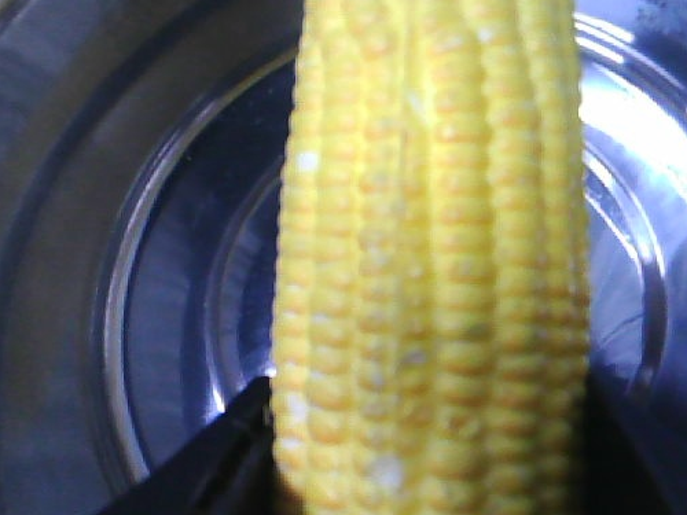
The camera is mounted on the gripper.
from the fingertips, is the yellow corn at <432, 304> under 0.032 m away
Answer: no
